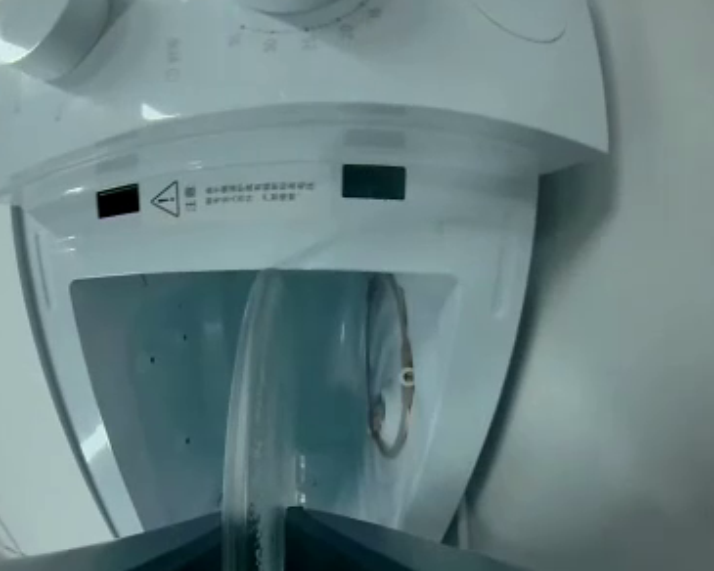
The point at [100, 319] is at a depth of 12.3 cm.
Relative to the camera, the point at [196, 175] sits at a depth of 9.6 cm.
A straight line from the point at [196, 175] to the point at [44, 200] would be 7.6 cm long.
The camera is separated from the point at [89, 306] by 11.4 cm.
